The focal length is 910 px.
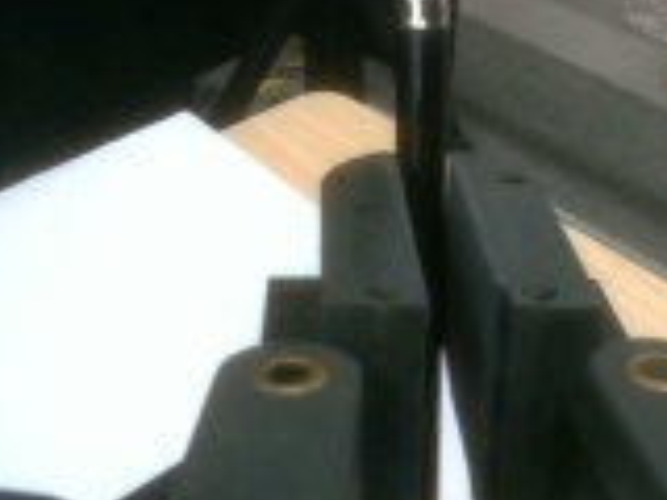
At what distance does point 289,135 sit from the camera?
509mm

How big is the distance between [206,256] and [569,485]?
0.338 m

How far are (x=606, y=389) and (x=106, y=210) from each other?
0.389 m

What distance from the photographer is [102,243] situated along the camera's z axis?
1.364ft

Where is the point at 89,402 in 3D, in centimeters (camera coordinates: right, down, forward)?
(-9.2, 5.7, 34.8)

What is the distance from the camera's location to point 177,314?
1.253 feet

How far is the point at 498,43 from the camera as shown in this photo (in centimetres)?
196.5

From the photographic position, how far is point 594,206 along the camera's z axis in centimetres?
179.0

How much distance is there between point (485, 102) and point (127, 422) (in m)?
1.698

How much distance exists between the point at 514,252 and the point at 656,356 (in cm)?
1.6

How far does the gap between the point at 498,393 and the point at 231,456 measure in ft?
0.089

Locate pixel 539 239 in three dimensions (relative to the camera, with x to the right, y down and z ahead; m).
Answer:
(0.020, -0.001, 0.086)

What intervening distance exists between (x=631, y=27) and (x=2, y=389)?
1.892m

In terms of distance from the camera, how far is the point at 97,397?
1.147ft

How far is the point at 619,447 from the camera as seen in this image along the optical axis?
66 millimetres

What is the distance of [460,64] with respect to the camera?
78.65 inches

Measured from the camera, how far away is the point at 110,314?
1.256 feet

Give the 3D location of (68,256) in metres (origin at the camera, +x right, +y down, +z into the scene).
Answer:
(-0.119, 0.002, 0.410)
